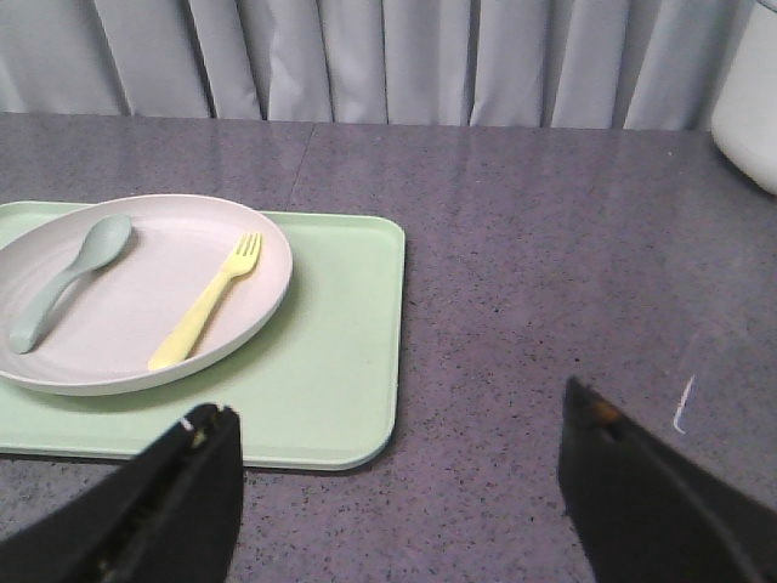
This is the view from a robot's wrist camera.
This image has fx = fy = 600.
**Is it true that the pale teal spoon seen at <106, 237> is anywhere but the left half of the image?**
no

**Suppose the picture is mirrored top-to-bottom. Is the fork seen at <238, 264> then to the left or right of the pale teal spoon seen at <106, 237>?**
right

